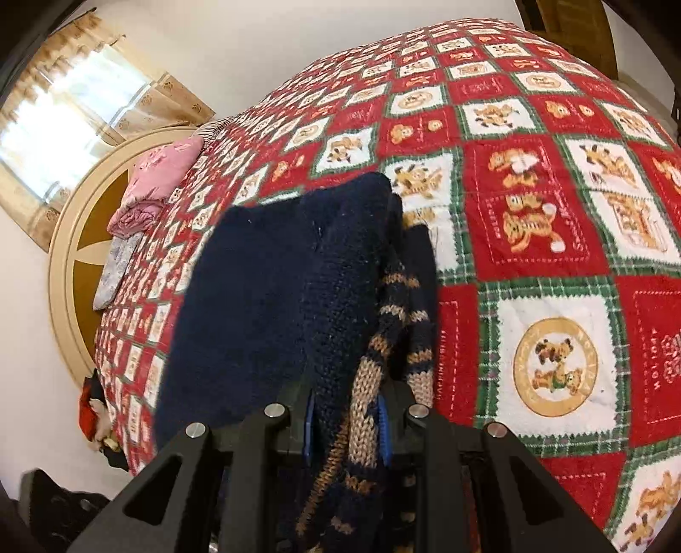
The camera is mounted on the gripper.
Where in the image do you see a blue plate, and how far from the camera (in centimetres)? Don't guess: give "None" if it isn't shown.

None

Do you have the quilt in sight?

yes

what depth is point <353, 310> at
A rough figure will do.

10 cm

